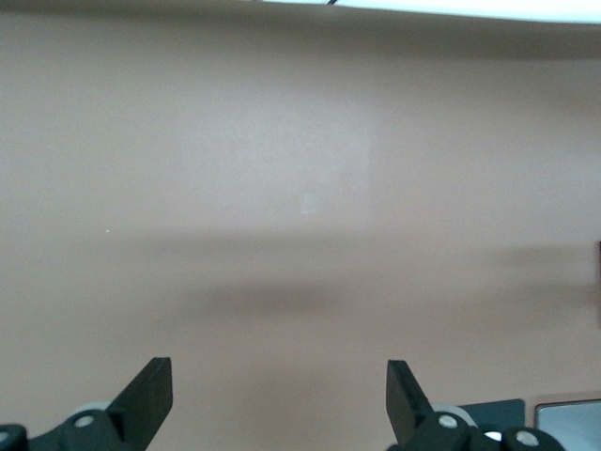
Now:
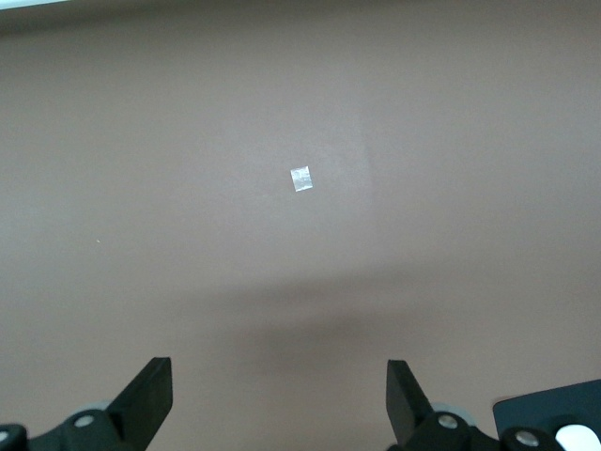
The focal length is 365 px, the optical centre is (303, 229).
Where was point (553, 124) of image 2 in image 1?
[522, 191]
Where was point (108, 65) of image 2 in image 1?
[138, 65]
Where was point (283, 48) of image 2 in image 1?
[308, 82]
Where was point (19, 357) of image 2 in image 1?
[14, 331]
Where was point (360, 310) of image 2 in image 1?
[338, 324]
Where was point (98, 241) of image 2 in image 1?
[107, 232]
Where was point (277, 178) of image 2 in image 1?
[285, 201]
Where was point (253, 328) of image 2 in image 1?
[243, 329]
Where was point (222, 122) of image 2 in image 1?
[241, 141]
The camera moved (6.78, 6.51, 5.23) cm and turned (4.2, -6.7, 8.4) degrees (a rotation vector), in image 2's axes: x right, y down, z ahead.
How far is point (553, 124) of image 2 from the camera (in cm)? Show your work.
Same point in image 1: (522, 191)
Lens distortion: small
Corrected for the turn = (522, 191) rotated by (-4.2, 6.7, -8.4) degrees = (576, 179)
Parallax in y = 179 - 124 = 55 px
Pixels from centre = 179 - 229 = -50 px
Depth = (focal length * move down - pixels from centre * move ahead) / parallax = (365 * 6.51 - (-50) * 5.23) / 55 = (2376.15 - (-261.5)) / 55 = 2637.65 / 55 = 48.0 cm
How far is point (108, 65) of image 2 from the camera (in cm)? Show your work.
Same point in image 1: (138, 65)
Lens distortion: small
Corrected for the turn = (138, 65) rotated by (-4.2, 6.7, -8.4) degrees = (172, 124)
Parallax in x = 172 - 108 = 64 px
Pixels from centre = 172 - 303 = -131 px
Depth = (focal length * move right - pixels from centre * move ahead) / parallax = (365 * 6.78 - (-131) * 5.23) / 64 = (2474.7 - (-685.13)) / 64 = 3159.83 / 64 = 49.4 cm
